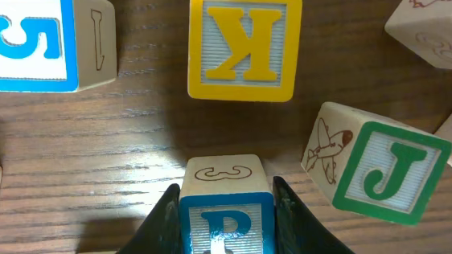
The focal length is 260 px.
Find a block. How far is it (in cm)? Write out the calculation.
Position in the image: (244, 18)
Edges: (189, 41), (297, 46)
Apparent span = √((297 − 189)² + (46 − 41)²) = 108 px
Real span ≈ 3.0 cm
Depth = focal length × real span ÷ apparent span = 260 × 3.0 ÷ 108 = 7.2 cm
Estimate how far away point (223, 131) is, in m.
0.11
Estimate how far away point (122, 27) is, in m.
0.10
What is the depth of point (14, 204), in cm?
11.3
